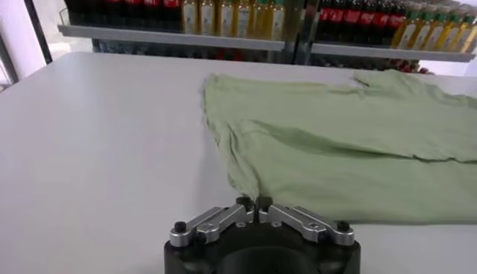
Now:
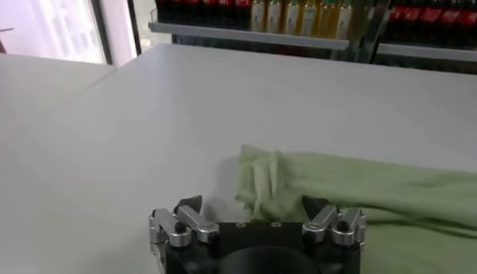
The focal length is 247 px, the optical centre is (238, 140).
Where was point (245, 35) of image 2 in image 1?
[178, 38]
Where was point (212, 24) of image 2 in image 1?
[139, 26]
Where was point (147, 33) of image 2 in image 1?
[58, 38]
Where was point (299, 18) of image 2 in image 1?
[234, 20]
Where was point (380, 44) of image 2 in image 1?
[313, 44]
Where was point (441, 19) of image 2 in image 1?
[361, 21]
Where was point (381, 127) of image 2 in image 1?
[342, 136]
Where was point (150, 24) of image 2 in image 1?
[60, 26]
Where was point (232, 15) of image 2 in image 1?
[162, 16]
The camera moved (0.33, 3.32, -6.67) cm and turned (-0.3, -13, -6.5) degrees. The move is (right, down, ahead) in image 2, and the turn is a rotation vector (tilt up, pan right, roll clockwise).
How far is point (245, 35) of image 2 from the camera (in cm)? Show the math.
Match in image 1: (178, 38)
Lens distortion: small
With the camera's turn undone = (178, 38) rotated by (0.3, 13, 6.5) degrees = (247, 36)
Parallax in x = 247 - 245 = 2 px, too small to triangulate
Depth by eye ≈ 106.5 cm
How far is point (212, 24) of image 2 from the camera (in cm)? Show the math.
Match in image 1: (139, 26)
Lens distortion: small
With the camera's turn undone = (139, 26) rotated by (0.3, 13, 6.5) degrees = (212, 24)
Parallax in x = 212 - 212 = 0 px, too small to triangulate
Depth by eye ≈ 107.7 cm
